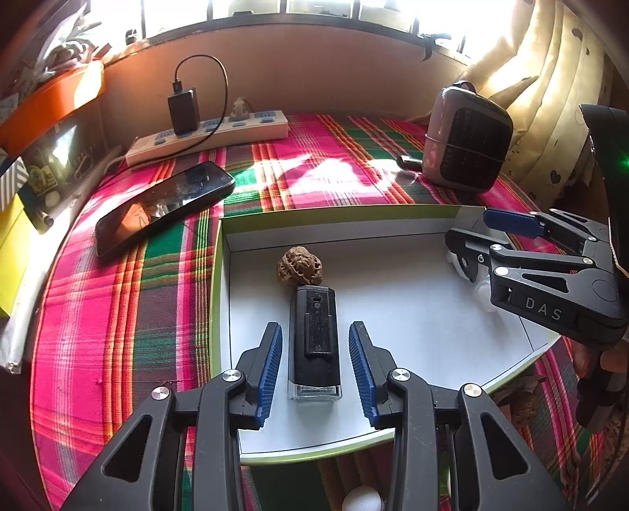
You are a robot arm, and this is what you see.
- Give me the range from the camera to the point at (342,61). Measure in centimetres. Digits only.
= 34.5
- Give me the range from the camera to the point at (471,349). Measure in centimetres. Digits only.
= 14.2
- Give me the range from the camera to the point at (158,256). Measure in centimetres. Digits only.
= 17.4
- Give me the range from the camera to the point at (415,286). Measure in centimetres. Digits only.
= 17.2
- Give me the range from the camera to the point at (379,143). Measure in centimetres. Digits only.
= 33.9
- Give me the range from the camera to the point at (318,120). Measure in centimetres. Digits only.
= 38.4
